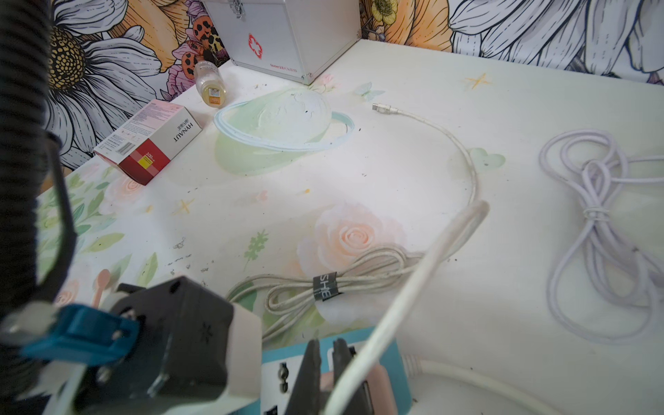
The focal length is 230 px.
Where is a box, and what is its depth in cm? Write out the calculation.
Pixel: (144, 144)
Endpoints: (118, 167), (183, 107)
Span in the image = sqrt((183 - 118)^2 + (167 - 107)^2) = 88 px
Real span ≈ 12.7 cm
Depth = focal length * real span / span in the image = 230 * 12.7 / 88 = 33.2 cm
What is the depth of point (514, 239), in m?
0.199
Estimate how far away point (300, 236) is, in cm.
25.2
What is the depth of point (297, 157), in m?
0.320
